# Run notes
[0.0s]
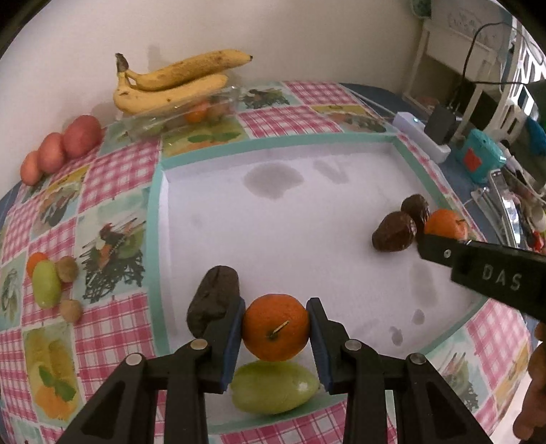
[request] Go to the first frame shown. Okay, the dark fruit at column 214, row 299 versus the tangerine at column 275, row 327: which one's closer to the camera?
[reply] That would be the tangerine.
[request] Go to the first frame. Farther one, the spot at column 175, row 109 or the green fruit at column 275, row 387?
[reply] The spot at column 175, row 109, by depth.
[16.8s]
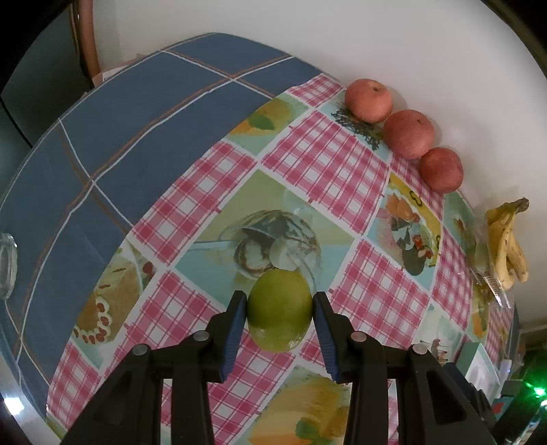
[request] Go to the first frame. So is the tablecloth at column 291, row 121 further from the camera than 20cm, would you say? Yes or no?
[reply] yes
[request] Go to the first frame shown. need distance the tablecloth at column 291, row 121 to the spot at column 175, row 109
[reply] 16.6cm or so.
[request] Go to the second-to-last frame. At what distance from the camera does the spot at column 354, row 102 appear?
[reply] It's 38.8cm away.
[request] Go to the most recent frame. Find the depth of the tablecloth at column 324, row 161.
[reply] Approximately 21.2cm.
